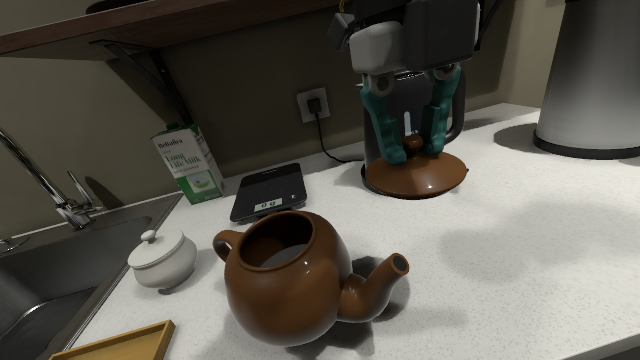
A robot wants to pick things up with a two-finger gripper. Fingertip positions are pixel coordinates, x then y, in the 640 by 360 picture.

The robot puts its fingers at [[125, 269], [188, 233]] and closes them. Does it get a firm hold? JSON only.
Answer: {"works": true}

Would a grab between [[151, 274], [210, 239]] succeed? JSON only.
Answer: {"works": false, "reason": "finger_hits_object"}

